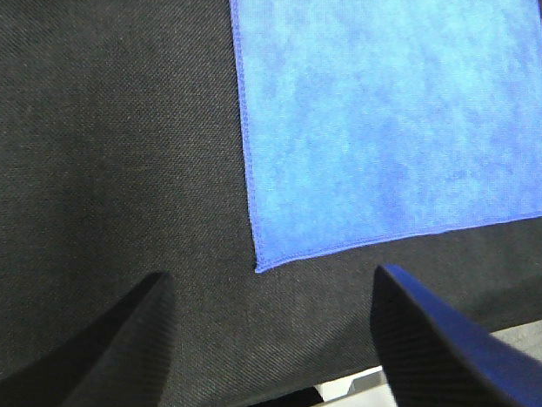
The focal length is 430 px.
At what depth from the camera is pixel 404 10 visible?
1.159ft

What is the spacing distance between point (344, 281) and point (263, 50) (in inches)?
6.78

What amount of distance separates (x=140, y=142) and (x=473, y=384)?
225 millimetres

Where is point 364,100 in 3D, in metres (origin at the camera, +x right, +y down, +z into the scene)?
(0.073, -0.079, 0.330)

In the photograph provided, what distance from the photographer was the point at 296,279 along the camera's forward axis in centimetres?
29.5

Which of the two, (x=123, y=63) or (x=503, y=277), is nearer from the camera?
(x=123, y=63)

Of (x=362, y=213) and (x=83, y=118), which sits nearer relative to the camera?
(x=83, y=118)

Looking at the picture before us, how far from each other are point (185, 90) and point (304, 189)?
0.343 feet

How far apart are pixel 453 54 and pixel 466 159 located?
0.304 feet

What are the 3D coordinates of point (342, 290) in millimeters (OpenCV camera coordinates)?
(51, 62, 310)

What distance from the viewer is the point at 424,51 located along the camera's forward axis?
0.36 m

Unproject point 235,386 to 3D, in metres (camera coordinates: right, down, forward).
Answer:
(-0.022, 0.113, 0.272)

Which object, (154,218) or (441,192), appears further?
(441,192)

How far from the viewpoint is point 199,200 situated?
0.27 meters

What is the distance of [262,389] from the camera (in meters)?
0.28

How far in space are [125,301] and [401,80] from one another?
12.20 inches

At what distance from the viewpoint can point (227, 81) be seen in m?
0.28

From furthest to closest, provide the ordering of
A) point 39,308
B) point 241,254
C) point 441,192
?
point 441,192 → point 241,254 → point 39,308

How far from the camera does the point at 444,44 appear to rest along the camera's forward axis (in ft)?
1.22

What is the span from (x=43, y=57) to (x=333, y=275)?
0.743 ft

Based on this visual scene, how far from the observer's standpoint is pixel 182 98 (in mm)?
268

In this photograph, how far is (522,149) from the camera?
406 mm

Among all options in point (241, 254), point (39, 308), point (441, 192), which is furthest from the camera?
point (441, 192)
